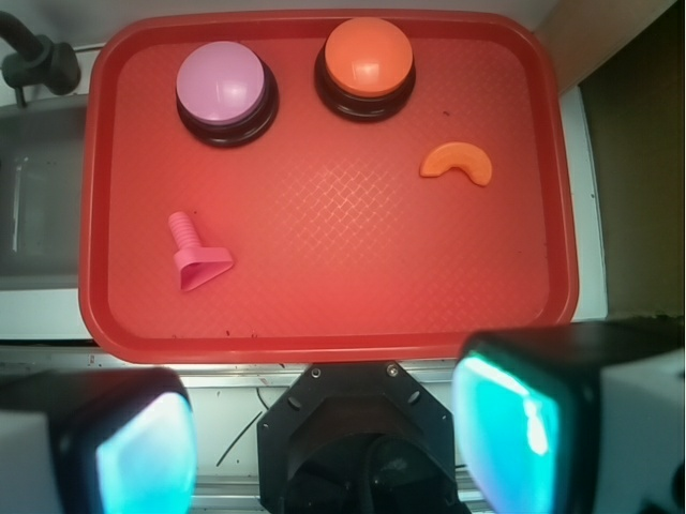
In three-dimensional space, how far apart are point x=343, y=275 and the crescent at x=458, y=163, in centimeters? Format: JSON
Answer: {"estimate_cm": 13.8}
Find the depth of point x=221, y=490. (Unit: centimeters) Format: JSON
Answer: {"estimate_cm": 29.4}
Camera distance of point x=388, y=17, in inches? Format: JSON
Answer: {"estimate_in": 11.8}
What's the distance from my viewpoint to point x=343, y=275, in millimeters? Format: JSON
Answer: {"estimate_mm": 293}
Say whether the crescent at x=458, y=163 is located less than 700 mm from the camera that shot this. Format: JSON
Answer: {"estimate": true}
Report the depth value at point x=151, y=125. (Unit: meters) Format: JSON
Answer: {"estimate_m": 0.302}
